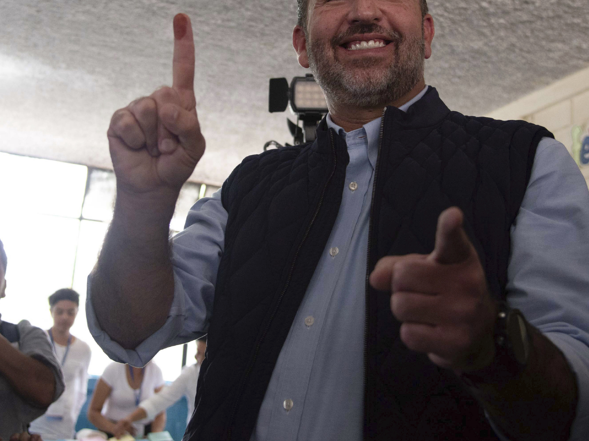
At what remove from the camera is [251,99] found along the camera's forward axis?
5111 millimetres

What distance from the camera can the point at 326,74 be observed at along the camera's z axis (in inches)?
42.1

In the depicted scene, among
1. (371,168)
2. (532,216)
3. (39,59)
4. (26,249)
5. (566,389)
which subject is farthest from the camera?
(26,249)

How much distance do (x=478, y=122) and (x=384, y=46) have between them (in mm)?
206

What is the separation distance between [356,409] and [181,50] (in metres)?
0.50

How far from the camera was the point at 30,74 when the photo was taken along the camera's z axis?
4.85m

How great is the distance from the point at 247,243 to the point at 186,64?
0.84 ft

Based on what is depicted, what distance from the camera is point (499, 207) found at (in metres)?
0.80

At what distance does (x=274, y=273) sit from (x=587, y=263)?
366 mm

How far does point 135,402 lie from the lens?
13.2 feet

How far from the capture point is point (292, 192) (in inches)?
37.6

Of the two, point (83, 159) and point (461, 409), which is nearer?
point (461, 409)

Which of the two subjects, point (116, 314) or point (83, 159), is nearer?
point (116, 314)

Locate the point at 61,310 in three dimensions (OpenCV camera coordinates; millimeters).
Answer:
(-1531, 591, 4348)

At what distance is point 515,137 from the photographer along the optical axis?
0.88 m

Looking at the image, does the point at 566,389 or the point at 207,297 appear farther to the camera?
the point at 207,297

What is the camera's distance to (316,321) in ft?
2.70

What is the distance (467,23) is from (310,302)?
322 centimetres

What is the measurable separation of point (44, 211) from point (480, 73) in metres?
5.02

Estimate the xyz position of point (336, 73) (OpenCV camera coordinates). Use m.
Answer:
(0.06, -0.23, 1.05)

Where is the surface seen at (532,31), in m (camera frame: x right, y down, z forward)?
(1.30, -1.05, 3.76)

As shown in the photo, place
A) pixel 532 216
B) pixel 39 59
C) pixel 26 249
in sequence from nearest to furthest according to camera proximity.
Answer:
pixel 532 216 < pixel 39 59 < pixel 26 249

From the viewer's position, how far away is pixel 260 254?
907 mm
